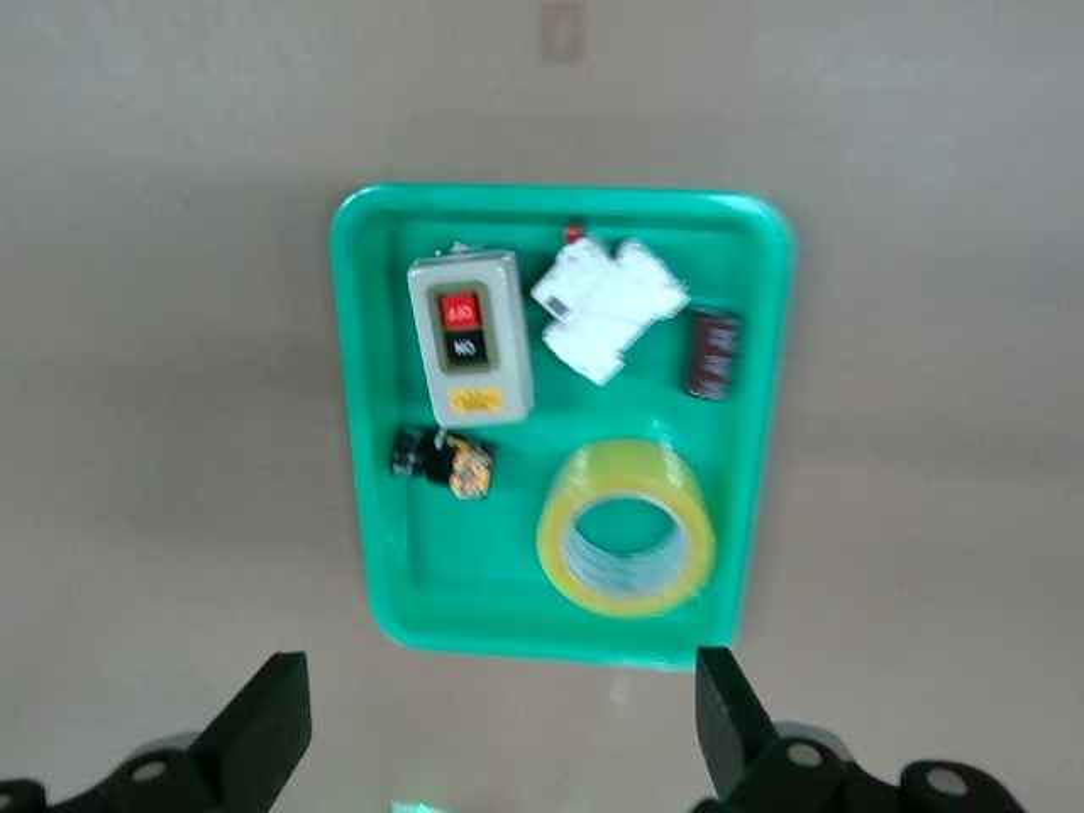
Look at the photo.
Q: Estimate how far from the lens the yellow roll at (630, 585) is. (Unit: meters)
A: 0.445 m
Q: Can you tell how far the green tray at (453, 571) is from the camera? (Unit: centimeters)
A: 49.8 cm
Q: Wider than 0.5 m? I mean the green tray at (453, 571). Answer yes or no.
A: no
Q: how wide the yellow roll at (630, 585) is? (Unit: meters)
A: 0.108 m
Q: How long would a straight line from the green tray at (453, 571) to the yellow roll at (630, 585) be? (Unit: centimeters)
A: 13.9 cm
